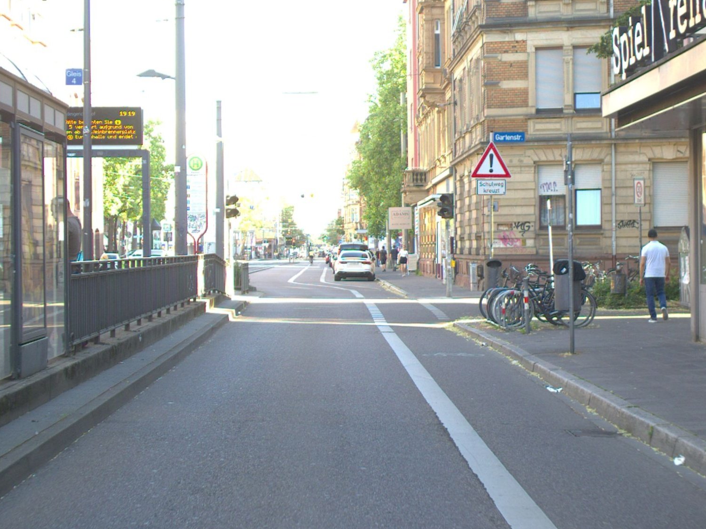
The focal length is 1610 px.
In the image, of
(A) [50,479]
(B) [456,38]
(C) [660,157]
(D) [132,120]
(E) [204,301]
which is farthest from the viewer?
(B) [456,38]

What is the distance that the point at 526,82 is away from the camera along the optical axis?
51138 millimetres

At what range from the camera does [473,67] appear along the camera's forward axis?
197 ft

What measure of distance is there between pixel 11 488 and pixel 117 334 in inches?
370

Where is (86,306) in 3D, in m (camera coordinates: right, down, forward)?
(-2.78, 0.43, 16.77)

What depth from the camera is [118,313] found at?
19.2m

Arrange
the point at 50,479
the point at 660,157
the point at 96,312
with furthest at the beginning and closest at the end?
the point at 660,157
the point at 96,312
the point at 50,479

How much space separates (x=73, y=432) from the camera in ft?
40.1

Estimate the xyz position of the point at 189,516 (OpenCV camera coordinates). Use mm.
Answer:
(-949, 1454, 9346)

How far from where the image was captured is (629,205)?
5031 centimetres

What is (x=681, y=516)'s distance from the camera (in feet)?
31.5

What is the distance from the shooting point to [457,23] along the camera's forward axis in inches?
2685

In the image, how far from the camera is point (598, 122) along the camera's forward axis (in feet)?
166

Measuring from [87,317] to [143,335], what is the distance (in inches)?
166

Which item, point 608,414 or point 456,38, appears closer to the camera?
point 608,414

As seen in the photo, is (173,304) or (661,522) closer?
(661,522)

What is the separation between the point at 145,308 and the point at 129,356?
123 inches

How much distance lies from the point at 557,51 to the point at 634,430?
124ft

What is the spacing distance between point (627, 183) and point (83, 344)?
3582 cm

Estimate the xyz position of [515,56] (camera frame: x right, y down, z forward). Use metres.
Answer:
(5.17, -6.59, 51.20)

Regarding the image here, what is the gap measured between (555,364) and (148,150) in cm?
821

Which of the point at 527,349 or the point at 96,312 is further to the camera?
the point at 527,349

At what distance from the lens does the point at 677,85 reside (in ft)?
61.8
